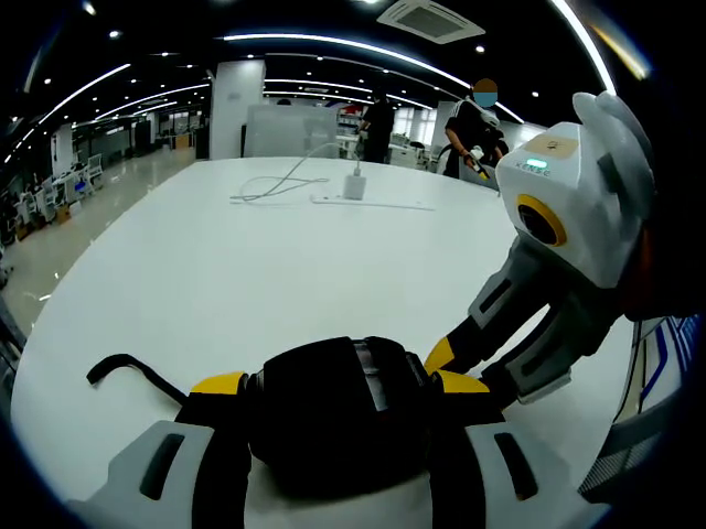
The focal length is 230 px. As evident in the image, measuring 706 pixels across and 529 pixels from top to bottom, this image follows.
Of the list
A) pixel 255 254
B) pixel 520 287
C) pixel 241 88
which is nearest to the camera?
pixel 520 287

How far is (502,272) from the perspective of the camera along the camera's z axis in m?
0.13

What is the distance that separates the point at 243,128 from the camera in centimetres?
364.8

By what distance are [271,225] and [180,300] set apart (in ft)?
0.63

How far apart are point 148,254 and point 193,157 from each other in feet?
16.65

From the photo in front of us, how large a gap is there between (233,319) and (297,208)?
27.8cm

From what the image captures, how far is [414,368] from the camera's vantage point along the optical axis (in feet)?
0.29

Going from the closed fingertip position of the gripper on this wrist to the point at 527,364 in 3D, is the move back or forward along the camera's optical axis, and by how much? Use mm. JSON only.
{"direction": "back", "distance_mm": 31}

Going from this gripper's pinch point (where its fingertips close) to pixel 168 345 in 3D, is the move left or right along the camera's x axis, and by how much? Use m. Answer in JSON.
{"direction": "left", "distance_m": 0.154}

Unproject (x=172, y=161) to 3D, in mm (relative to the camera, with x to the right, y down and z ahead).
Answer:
(-3501, -2140, 3355)

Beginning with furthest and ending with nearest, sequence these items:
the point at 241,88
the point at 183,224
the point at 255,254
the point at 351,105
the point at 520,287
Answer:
1. the point at 351,105
2. the point at 241,88
3. the point at 183,224
4. the point at 255,254
5. the point at 520,287

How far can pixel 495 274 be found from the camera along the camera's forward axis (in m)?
0.13

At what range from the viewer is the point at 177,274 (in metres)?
0.22

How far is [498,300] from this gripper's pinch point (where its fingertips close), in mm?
96

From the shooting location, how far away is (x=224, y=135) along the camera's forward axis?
366.2 centimetres

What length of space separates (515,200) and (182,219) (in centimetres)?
44.9

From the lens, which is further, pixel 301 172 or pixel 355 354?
pixel 301 172

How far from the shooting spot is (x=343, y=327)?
20.3cm

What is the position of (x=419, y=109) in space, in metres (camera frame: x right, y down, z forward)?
(1.902, -4.165, 4.909)

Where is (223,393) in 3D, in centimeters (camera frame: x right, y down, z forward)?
(-5.0, 5.1, 7.5)

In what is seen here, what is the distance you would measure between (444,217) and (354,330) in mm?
416

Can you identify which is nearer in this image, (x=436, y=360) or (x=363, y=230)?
(x=436, y=360)

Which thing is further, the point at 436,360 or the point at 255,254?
the point at 255,254

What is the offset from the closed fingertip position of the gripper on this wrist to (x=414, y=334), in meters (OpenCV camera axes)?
(0.059, 0.004, 0.092)

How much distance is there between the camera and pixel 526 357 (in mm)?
87

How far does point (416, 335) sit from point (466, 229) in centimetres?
36.4

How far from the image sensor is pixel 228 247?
28.1cm
